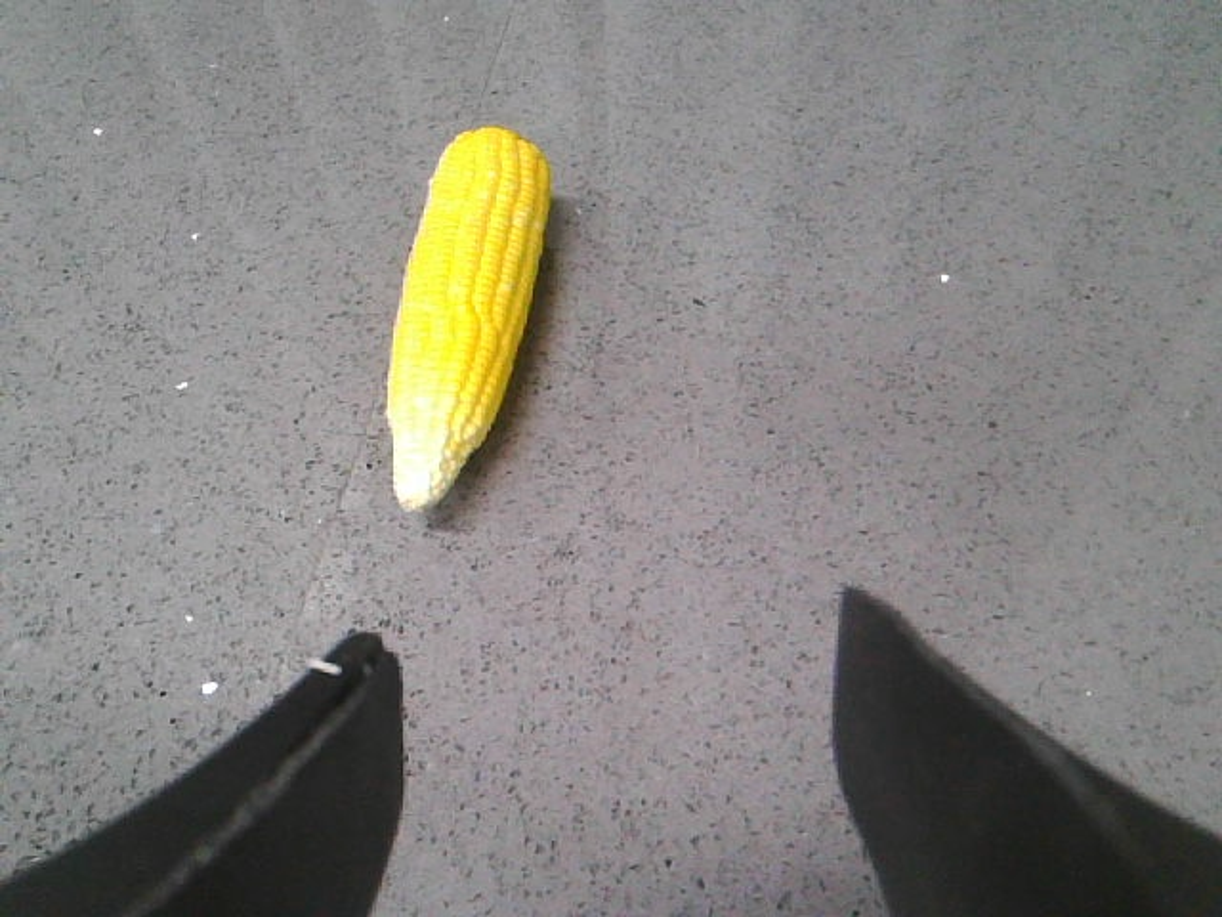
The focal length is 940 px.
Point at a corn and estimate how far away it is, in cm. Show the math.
Position in the image: (472, 266)
Endpoints: (400, 306), (523, 333)
Size in pixels = √((523 − 400)² + (333 − 306)²) = 126 px
Physical size ≈ 4.6 cm
Depth = focal length × physical size / size in pixels = 940 × 4.6 / 126 = 34.3 cm
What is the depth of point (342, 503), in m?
0.339
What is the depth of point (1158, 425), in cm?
35.3
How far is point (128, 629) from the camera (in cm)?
31.0
